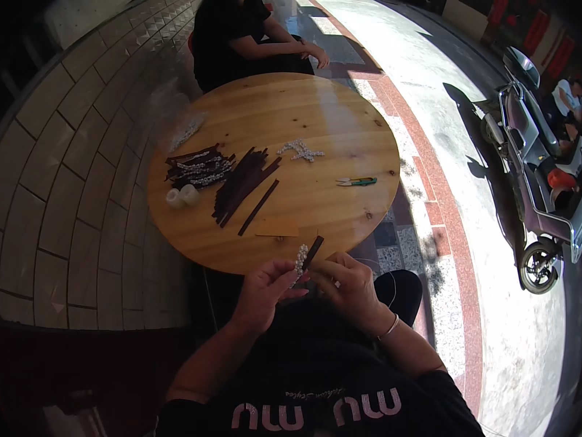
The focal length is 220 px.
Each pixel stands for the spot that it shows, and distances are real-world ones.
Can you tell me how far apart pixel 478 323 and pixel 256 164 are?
1.362 metres

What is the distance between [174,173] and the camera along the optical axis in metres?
0.553

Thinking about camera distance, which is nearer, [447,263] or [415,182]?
[447,263]

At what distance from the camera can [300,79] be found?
2.395 ft

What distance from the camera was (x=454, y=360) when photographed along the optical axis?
0.749m

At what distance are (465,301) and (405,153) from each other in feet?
3.133

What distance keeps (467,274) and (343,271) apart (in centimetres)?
114.3

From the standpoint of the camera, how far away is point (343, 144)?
1.918ft

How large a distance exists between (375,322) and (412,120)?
5.416ft

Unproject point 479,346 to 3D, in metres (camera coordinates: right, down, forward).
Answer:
(1.068, 0.692, 0.756)

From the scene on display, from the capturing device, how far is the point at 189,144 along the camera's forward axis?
61.0cm

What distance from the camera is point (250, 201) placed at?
52.1cm

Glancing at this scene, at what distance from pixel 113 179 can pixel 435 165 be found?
163.9 centimetres

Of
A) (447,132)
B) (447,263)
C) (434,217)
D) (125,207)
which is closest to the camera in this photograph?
(125,207)

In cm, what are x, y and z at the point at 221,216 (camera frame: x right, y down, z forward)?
(-16.3, -0.7, 50.5)

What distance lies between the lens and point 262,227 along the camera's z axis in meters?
0.493

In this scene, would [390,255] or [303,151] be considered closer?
[303,151]

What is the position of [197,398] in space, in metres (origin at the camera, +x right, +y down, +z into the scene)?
(-0.132, 0.240, 0.209)

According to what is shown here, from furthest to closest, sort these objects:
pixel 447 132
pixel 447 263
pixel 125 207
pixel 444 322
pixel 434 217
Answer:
pixel 447 132 > pixel 434 217 > pixel 447 263 > pixel 444 322 > pixel 125 207

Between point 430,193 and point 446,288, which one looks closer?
point 446,288

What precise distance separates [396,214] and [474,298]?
0.679m

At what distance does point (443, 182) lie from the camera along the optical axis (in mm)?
1139

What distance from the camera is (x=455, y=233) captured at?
101.1cm
